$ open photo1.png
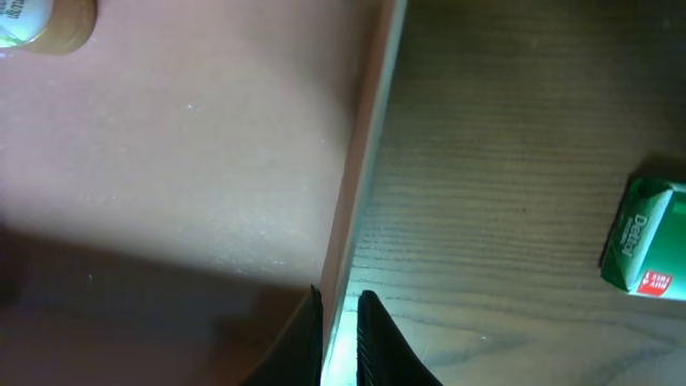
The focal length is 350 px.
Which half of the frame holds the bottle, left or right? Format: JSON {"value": "left"}
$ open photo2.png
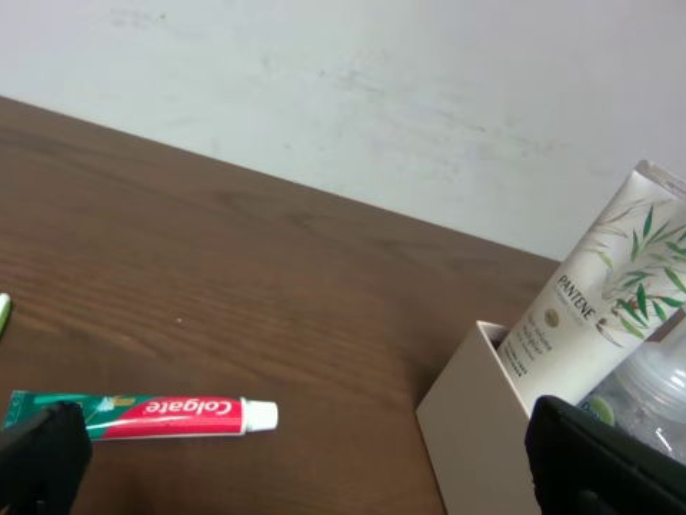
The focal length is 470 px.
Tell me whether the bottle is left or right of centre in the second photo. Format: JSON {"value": "right"}
